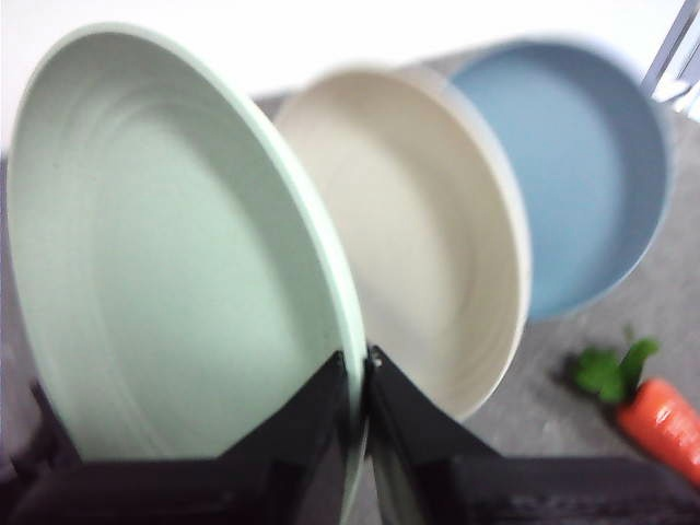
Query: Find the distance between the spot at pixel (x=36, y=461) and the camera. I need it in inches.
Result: about 11.0 in
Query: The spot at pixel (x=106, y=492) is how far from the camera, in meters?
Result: about 0.053 m
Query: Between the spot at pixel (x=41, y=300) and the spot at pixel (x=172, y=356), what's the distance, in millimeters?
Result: about 65 mm
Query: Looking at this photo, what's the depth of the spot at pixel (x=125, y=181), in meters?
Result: about 0.178 m
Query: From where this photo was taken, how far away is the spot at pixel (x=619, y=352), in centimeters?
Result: about 41.1 cm
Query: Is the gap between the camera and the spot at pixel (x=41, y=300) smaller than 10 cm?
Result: nope
